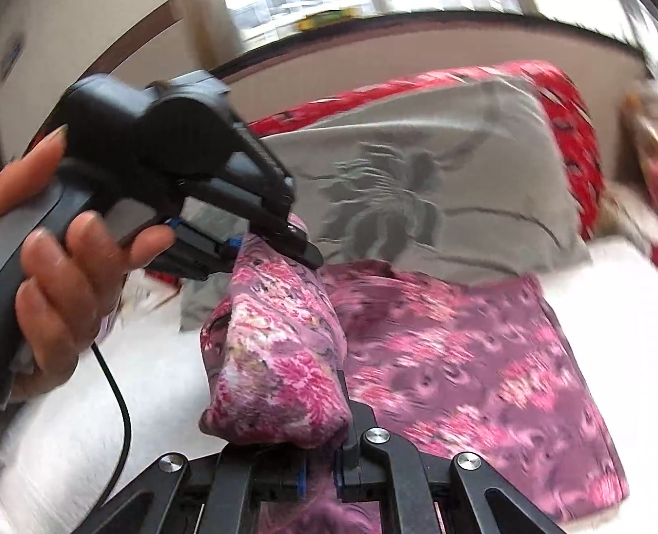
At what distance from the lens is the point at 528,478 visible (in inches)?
5.17

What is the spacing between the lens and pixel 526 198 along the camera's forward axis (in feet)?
1.022

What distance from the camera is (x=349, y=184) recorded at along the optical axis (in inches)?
14.56

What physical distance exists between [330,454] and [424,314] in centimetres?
25.0

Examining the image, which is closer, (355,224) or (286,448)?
(286,448)

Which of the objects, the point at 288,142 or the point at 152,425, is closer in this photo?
the point at 152,425

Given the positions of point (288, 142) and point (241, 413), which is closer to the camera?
point (241, 413)

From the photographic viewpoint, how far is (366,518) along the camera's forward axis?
0.453ft

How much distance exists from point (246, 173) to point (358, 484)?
0.125 metres

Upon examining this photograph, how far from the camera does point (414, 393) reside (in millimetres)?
217

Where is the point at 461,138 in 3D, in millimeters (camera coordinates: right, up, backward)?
(163, 161, -322)

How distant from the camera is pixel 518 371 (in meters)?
0.208

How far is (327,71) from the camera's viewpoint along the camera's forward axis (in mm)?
581

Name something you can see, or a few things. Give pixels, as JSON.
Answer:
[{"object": "white quilted bed", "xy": [627, 307]}, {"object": "black cable", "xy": [123, 405]}]

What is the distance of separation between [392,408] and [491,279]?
217mm

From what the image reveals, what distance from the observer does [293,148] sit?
1.284 ft

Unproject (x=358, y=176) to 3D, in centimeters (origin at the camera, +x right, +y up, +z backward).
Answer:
(3.7, 11.4, -36.7)
